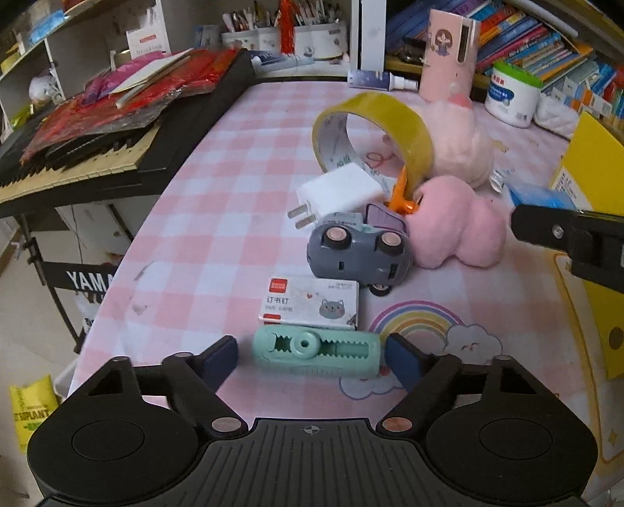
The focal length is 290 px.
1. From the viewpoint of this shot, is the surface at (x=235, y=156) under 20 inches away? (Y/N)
Y
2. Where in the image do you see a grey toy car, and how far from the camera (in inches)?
(x=359, y=248), 6.1 inches
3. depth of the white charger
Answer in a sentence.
The distance from the camera to the white charger is 7.7 inches.
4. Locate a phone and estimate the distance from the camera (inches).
No phone in view, so I can't say.
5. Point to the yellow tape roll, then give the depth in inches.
(x=374, y=117), 6.7 inches
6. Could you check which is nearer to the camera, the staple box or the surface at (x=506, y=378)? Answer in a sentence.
Between the staple box and the surface at (x=506, y=378), the lens is nearest to the surface at (x=506, y=378).
